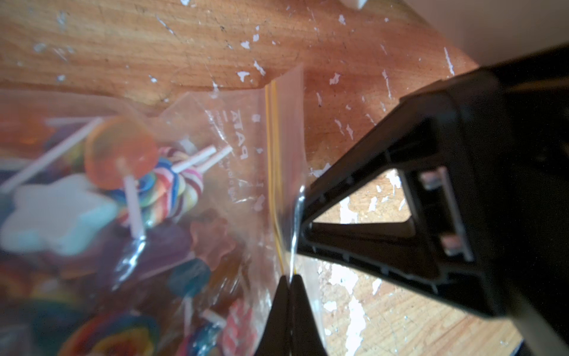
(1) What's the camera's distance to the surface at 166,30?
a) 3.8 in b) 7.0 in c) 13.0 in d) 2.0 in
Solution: a
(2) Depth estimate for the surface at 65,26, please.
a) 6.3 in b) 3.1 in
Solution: b
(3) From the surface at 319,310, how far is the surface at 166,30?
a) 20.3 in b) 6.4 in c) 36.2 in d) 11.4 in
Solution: b
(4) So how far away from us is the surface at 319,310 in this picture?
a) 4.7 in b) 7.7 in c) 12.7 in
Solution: a
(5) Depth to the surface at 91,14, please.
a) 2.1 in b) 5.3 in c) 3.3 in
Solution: c
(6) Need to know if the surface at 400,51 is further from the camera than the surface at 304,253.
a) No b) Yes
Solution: b
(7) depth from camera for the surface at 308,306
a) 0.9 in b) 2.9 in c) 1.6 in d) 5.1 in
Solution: b
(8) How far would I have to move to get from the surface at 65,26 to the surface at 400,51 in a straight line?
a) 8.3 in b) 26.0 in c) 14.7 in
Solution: a
